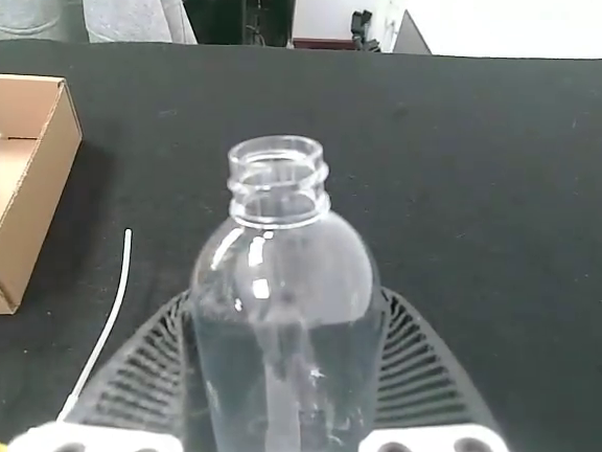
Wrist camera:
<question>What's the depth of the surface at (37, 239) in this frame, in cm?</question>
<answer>about 27.3 centimetres</answer>
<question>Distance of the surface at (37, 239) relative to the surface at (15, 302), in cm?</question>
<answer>about 4.0 centimetres</answer>
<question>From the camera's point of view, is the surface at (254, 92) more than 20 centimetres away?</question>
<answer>yep</answer>
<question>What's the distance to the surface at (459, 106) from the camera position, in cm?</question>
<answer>about 39.5 centimetres</answer>
